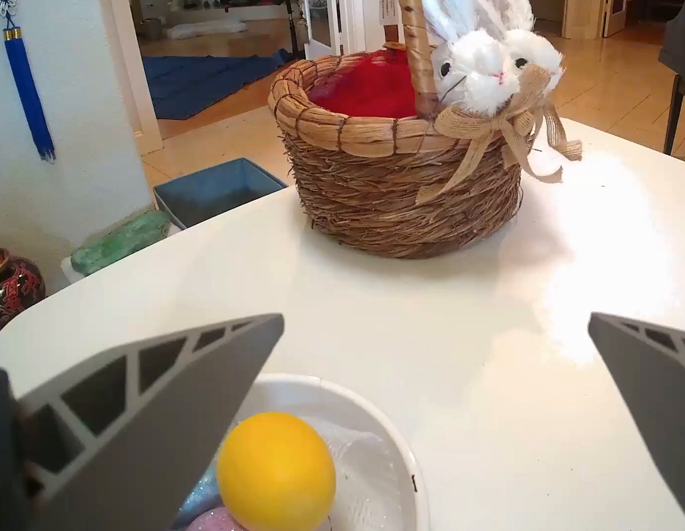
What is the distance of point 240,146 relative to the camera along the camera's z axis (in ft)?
9.004

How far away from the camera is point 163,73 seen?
4.191 meters

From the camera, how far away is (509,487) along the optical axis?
0.228 m

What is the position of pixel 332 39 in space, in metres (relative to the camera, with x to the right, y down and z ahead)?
(-0.123, -1.753, 3.599)

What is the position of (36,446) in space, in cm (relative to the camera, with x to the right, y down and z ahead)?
(-4.4, 2.6, 7.0)

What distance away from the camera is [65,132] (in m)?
1.286

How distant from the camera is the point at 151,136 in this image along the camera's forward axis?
2.787 metres

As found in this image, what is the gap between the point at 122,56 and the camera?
247.3 centimetres

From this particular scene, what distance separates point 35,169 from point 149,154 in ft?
5.168

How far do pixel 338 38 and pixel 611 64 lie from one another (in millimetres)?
2379

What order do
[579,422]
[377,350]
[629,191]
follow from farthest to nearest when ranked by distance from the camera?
1. [629,191]
2. [377,350]
3. [579,422]

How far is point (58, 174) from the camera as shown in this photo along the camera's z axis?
1.318 meters

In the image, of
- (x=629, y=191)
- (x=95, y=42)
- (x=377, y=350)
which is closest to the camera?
(x=377, y=350)

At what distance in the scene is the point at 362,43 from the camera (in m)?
3.387

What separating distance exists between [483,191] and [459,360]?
130mm

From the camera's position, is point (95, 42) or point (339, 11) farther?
point (339, 11)

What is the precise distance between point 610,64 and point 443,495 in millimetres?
4441

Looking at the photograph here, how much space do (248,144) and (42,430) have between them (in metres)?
2.819

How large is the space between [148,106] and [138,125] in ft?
0.400

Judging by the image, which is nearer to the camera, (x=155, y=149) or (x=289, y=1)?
(x=155, y=149)

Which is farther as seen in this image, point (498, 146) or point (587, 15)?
point (587, 15)

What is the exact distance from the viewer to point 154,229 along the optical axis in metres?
1.357

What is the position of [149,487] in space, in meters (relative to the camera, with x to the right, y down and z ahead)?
(-0.031, 0.036, 0.080)
